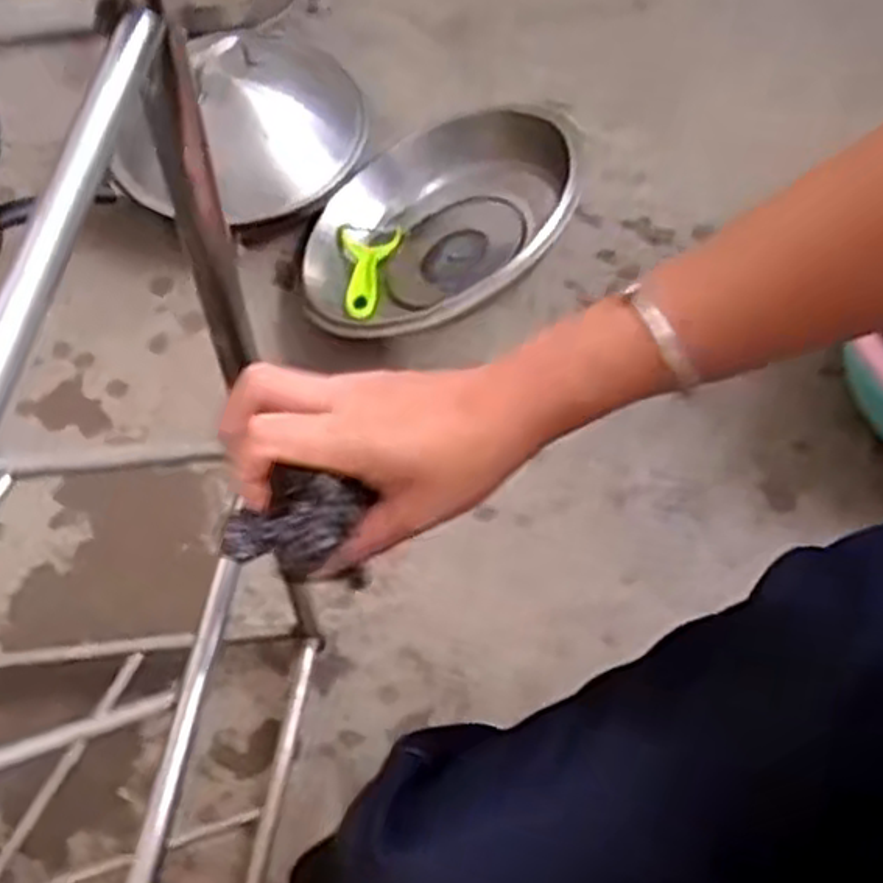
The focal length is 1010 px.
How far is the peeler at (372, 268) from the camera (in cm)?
114.0
